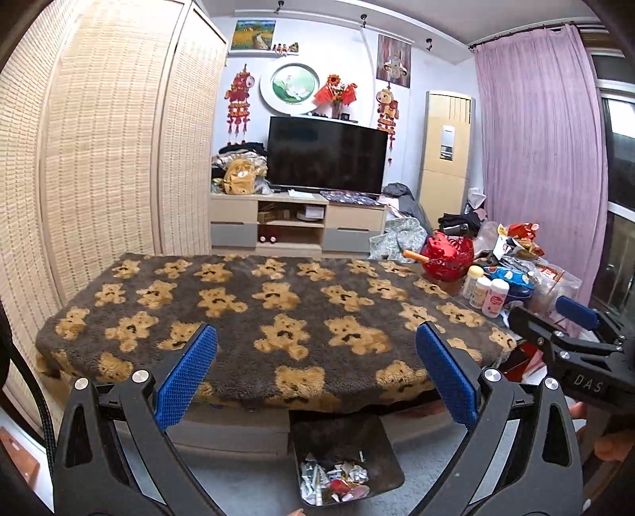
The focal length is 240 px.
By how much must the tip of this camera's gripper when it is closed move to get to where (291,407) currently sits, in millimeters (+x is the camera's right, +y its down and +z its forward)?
(-44, 215, 212)

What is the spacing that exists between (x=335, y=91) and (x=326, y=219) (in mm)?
1246

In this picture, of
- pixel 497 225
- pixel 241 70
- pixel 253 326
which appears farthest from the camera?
pixel 241 70

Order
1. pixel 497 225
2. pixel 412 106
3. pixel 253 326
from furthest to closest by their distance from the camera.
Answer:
pixel 412 106
pixel 497 225
pixel 253 326

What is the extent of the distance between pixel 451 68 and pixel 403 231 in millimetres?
2174

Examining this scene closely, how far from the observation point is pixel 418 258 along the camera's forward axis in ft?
2.54

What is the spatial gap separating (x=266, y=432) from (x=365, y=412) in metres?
0.22

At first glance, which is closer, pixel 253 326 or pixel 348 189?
pixel 253 326

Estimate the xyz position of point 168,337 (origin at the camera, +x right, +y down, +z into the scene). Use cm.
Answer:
(-28.2, 15.5, 38.1)

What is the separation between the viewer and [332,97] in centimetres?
191.8

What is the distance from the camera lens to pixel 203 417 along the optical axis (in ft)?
1.25

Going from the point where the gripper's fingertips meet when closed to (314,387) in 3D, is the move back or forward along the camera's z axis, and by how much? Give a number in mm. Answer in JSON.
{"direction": "forward", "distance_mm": 209}

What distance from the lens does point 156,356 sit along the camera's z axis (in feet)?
1.07

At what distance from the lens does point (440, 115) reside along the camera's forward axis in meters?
1.76

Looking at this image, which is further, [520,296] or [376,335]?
[520,296]

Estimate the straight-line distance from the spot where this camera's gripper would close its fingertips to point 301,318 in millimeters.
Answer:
390

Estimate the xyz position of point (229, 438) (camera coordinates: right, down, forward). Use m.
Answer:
(-0.197, 0.406, 0.402)

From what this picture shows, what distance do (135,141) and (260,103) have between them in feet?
5.34

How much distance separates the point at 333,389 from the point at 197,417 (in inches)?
11.99

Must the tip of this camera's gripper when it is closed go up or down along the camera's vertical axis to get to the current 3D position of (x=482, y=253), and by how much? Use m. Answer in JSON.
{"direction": "up", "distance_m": 0.043}

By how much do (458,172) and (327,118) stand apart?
1.28 m

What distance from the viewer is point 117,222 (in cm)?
64.0

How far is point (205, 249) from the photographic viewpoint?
1289mm

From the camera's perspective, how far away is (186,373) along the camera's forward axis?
3.28 inches

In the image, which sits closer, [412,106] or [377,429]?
[377,429]

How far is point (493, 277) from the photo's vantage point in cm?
62.1

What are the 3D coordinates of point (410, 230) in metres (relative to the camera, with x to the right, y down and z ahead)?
(0.771, -0.204, 1.928)
